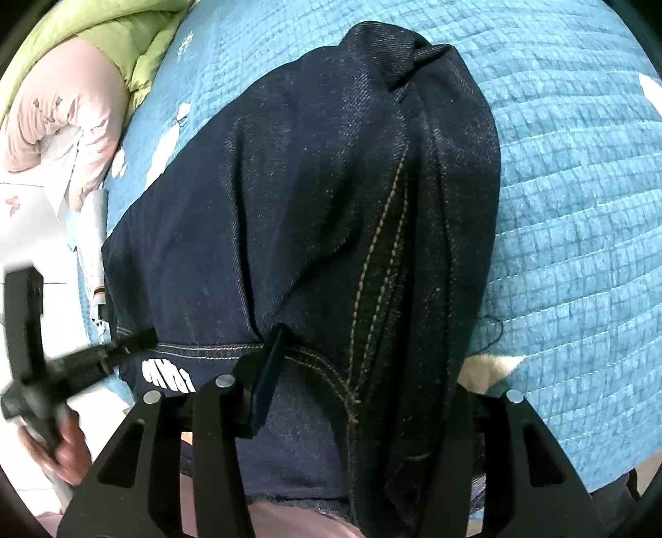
Question: From where the camera stands, is point [171, 116] or point [229, 255] closer?
A. point [229, 255] B. point [171, 116]
Answer: A.

Question: I want to know how far point [253, 455] is from the camera.
A. 25 cm B. 45 cm C. 14 cm D. 8 cm
Answer: C.

Question: Which sits in front relative to the camera, point [221, 345] or point [437, 190]?
A. point [221, 345] B. point [437, 190]
Answer: B.

Question: Compute the depth of point [526, 365] in camera coordinates.
A. 4 cm B. 8 cm
Answer: B.

Question: From the viewpoint of this shot, is point [454, 225] under 4 cm away?
A. No B. Yes
Answer: A.

Question: How far are point [526, 365] and point [229, 255] from each other?
A. 135 cm B. 33 cm C. 67 cm D. 16 cm
Answer: D.

Question: Not the pixel distance, the real one: how far is point [437, 190] from point [253, 455]?
A. 48 cm B. 30 cm C. 19 cm
Answer: C.

Question: How far does point [454, 225] sit from point [171, 116]?
A. 23 cm B. 34 cm
Answer: B.

